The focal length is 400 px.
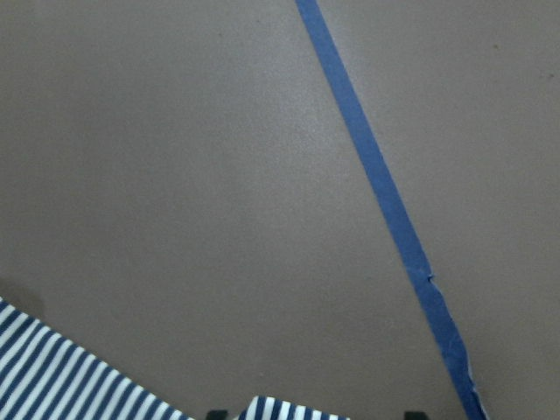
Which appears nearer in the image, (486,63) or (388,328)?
(388,328)

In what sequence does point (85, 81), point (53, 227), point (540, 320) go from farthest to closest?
1. point (85, 81)
2. point (53, 227)
3. point (540, 320)

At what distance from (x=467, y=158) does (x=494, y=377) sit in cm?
9.2

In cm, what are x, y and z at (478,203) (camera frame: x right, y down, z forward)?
(8.6, -0.2, 17.6)

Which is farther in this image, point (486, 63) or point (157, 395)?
point (486, 63)

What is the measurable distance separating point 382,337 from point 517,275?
62 mm

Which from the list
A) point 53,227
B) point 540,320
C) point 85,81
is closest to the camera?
point 540,320

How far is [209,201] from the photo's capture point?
18.5cm

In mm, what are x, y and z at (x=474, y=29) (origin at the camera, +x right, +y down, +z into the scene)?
(96, -89, 199)

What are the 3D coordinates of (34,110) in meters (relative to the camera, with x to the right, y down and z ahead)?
(-0.125, -0.050, 0.205)

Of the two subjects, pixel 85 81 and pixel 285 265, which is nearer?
pixel 285 265

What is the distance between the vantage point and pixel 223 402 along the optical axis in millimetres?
162

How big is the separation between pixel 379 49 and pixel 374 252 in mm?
101

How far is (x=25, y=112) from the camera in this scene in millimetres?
205

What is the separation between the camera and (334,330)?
166 millimetres

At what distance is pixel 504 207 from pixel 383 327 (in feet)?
0.243

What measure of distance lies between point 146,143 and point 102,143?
2.2 centimetres

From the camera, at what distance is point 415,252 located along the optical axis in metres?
0.172

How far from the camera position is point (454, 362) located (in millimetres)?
160

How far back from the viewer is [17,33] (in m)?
0.219

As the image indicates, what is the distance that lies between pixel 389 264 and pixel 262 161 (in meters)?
0.073

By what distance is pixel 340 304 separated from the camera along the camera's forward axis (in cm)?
16.9

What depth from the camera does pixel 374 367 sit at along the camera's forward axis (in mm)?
161
